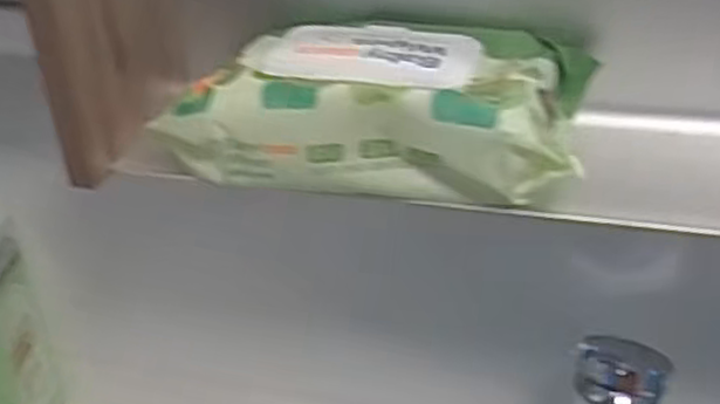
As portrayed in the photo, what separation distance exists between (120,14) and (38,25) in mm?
53

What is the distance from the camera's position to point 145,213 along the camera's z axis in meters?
0.91

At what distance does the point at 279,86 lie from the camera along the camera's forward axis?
0.37 metres

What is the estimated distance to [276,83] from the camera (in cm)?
37.1

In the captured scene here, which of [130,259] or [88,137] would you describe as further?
[130,259]

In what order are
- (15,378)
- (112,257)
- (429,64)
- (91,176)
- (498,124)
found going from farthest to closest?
(112,257) > (15,378) > (91,176) > (429,64) > (498,124)

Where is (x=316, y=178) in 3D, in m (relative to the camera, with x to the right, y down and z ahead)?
(-0.019, -0.010, 0.373)

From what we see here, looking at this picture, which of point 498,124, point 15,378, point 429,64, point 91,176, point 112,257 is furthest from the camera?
point 112,257

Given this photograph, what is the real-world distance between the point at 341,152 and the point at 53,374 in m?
0.42

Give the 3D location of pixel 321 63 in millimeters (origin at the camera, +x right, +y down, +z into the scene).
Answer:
(-18, -63, 387)

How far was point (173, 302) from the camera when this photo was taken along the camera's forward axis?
36.42 inches

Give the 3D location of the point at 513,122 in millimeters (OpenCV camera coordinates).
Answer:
(61, -32, 340)

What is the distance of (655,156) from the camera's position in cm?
43.0

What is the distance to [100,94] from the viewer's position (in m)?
0.41

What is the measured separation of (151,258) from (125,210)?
59 mm

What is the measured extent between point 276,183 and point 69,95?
0.354ft

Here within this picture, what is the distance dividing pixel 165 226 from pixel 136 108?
1.613ft

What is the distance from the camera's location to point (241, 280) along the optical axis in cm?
93.5

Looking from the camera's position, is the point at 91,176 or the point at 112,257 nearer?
the point at 91,176

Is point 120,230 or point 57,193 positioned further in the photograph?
point 120,230

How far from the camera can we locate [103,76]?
415 millimetres

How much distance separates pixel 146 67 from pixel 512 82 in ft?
0.64

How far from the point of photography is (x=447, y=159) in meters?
0.35
